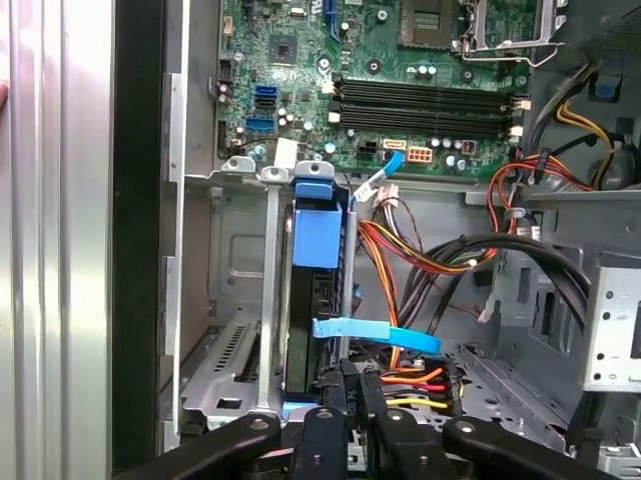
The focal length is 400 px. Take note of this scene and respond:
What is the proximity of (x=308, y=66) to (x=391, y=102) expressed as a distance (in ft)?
0.23

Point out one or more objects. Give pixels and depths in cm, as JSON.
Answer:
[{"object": "disk", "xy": [312, 301], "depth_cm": 18.9}]

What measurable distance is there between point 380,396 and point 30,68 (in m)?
0.38

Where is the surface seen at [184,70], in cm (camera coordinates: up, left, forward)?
(7.2, 5.6, 16.2)

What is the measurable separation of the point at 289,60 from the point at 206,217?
0.455 ft

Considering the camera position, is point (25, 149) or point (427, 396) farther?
point (25, 149)

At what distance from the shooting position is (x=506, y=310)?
29.2 cm

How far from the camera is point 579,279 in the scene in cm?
22.6

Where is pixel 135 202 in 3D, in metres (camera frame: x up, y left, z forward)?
(0.017, 0.075, 0.161)

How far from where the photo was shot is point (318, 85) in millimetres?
310

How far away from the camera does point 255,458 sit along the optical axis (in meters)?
0.10

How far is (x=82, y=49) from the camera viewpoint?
320mm

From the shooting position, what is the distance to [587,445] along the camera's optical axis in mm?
187

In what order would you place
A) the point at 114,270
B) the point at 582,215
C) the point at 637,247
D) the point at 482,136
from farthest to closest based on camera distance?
the point at 482,136 > the point at 582,215 > the point at 637,247 > the point at 114,270

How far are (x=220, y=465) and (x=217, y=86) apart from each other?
279 mm

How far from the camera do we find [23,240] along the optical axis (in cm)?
33.5

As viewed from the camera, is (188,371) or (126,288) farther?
(188,371)

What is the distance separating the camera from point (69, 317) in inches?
13.45
